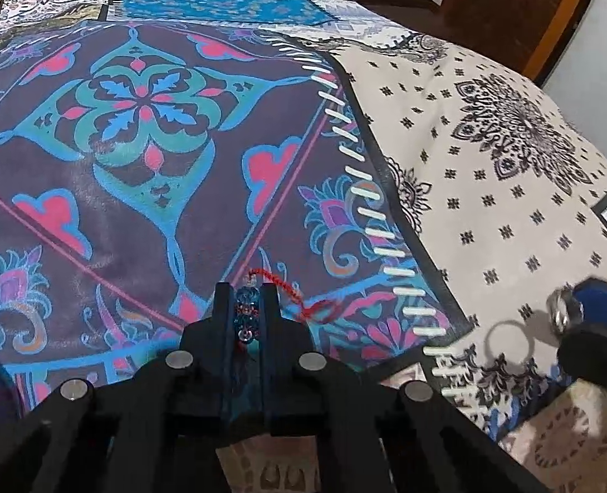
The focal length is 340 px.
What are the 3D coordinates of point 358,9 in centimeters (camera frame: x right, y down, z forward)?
(9.0, -32.1, 38.9)

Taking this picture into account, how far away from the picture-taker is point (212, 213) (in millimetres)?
127

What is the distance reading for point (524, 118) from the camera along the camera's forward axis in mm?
169

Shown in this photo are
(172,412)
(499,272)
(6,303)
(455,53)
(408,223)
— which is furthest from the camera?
(455,53)

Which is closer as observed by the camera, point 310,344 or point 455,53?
point 310,344

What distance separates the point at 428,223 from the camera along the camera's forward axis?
159 mm

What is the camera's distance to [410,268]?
0.492 feet

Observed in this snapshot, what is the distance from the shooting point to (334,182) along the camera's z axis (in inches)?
5.96

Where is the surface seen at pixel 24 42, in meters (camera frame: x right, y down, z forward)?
(-0.172, -0.126, 0.132)

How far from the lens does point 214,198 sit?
5.04 inches

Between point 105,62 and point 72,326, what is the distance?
126mm

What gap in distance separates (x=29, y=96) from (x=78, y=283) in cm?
9.6

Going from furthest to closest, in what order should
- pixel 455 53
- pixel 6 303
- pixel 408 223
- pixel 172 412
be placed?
pixel 455 53
pixel 408 223
pixel 6 303
pixel 172 412

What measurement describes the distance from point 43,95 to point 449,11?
2.17m

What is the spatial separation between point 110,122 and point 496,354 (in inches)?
7.39

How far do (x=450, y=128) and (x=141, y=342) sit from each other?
19.1 cm

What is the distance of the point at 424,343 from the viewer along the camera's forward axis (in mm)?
135

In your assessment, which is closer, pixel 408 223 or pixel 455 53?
pixel 408 223

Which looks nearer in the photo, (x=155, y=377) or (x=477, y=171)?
(x=155, y=377)

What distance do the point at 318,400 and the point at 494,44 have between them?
196.3 centimetres

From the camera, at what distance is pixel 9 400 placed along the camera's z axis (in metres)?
0.08

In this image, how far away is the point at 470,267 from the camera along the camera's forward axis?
0.14 metres

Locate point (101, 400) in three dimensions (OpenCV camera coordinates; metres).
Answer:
(-0.044, 0.037, 0.063)
